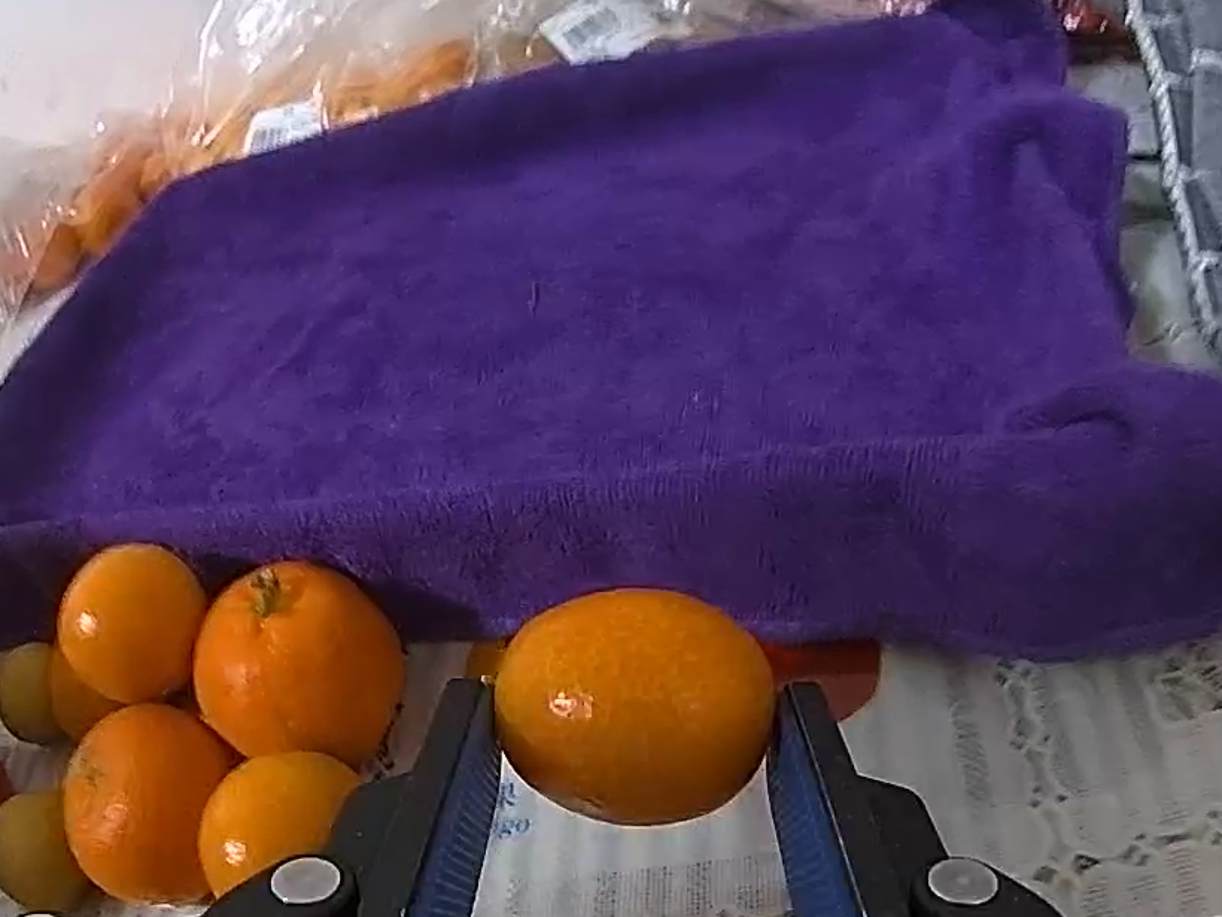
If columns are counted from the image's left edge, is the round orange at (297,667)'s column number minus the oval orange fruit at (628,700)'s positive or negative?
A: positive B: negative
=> B: negative
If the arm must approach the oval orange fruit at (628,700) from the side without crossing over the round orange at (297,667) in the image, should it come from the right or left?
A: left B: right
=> B: right
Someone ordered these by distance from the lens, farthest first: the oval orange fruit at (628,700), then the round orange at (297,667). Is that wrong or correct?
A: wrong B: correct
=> A: wrong
